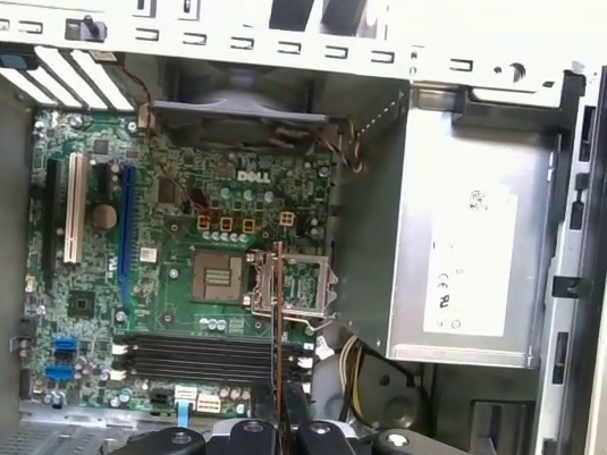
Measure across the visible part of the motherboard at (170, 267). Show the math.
True size ≈ 24.7 cm
Edges: (28, 256), (333, 280)
Apparent size = √((333 - 28)² + (280 - 256)²) = 306 px
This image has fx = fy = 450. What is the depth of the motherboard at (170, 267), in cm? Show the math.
Distance = focal length × true size / apparent size = 450 × 24.7 / 306 = 36.3 cm
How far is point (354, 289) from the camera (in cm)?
30.1
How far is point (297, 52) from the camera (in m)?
0.206
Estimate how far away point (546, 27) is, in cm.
37.0
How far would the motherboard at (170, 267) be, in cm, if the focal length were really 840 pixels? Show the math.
Distance = focal length × true size / apparent size = 840 × 24.7 / 306 = 67.8 cm
